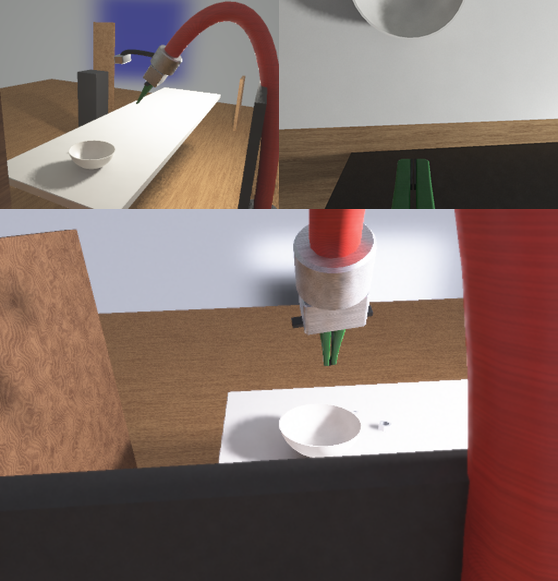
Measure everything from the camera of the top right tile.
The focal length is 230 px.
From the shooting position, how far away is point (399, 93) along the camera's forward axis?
1.249 feet

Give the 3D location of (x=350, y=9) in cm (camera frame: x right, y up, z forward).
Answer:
(-10.8, 15.3, 35.4)

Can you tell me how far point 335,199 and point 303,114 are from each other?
452 millimetres

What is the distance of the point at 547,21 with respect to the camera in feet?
1.320

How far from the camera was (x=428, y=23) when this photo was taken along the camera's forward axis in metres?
0.353

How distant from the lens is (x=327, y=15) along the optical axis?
350 millimetres

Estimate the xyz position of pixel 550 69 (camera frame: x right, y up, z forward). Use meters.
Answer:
(0.238, 0.064, 0.414)

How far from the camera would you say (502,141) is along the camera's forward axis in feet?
4.129

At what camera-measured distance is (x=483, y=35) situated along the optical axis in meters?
0.389

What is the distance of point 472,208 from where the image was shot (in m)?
0.660

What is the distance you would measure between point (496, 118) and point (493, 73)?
7.9cm

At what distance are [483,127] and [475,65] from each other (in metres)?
0.897

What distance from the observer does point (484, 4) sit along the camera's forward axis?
1.257 ft

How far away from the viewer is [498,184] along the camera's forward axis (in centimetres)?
80.1

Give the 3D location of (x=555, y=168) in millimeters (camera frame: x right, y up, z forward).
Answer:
(549, -256, 937)
